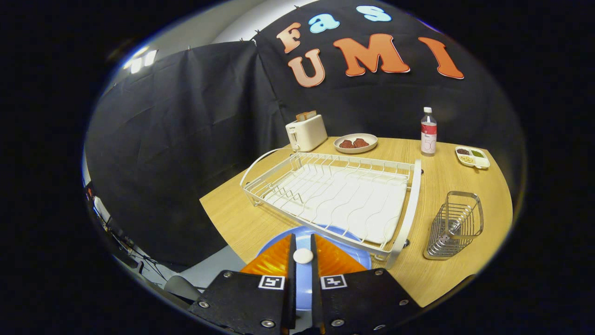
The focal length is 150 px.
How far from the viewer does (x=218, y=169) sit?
92.5 centimetres

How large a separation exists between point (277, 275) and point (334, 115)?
91.2cm

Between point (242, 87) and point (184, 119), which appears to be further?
point (242, 87)

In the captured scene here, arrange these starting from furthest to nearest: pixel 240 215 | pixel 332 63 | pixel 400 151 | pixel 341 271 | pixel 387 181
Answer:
pixel 332 63 → pixel 400 151 → pixel 240 215 → pixel 387 181 → pixel 341 271

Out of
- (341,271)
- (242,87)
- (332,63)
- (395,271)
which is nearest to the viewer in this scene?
(341,271)

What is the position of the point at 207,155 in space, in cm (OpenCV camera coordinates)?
(-61.7, -13.6, 85.3)

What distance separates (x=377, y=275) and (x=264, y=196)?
43.0 centimetres

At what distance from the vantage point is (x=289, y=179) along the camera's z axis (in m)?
0.50

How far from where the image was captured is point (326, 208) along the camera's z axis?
0.34 m

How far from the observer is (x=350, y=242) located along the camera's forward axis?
188 mm

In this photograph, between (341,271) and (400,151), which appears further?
(400,151)

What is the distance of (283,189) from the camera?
45.8 centimetres

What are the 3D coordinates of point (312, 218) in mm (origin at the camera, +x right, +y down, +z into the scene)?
(22, 110, 309)

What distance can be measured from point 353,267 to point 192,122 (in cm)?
105.8

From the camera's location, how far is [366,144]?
567 mm

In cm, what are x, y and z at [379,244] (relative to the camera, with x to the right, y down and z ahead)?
(13.5, 14.1, 21.5)

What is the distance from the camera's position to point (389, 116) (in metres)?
0.60

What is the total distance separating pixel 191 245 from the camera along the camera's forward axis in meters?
0.93

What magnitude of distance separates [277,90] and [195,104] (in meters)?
0.61

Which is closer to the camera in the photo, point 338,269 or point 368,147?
point 338,269

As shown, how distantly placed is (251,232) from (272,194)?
14.5cm

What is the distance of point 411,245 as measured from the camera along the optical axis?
0.18 metres

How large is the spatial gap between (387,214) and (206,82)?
119.2cm
